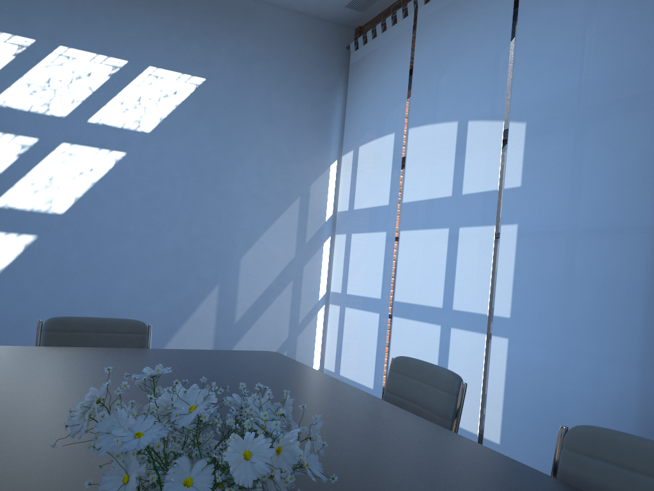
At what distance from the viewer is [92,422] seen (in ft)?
4.87

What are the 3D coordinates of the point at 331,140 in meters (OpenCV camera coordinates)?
(0.05, -1.40, 6.23)

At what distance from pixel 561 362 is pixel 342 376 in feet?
9.13

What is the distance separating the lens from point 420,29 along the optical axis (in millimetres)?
4978

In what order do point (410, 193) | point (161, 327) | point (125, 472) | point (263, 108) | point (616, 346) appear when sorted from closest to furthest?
point (125, 472) → point (616, 346) → point (410, 193) → point (161, 327) → point (263, 108)

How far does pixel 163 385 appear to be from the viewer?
1999 mm

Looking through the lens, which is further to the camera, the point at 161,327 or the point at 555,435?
the point at 161,327

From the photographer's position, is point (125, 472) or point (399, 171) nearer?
point (125, 472)

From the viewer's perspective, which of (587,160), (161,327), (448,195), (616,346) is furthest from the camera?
(161,327)

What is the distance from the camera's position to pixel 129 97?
5307 millimetres

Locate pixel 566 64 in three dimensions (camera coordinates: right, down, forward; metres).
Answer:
(1.47, -1.24, 3.47)

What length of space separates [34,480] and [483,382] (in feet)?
13.5

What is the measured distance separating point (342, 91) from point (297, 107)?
0.59 meters

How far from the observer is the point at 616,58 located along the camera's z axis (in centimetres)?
316

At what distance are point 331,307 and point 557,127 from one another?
321 centimetres

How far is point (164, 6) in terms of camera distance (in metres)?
5.42

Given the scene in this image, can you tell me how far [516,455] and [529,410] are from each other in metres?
0.32

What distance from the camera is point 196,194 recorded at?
221 inches

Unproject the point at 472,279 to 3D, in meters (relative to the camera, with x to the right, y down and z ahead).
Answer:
(1.05, 0.08, 4.09)

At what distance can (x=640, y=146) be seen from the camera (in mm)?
2979

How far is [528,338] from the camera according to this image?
3567mm

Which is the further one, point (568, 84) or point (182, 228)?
point (182, 228)

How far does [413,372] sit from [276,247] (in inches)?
149
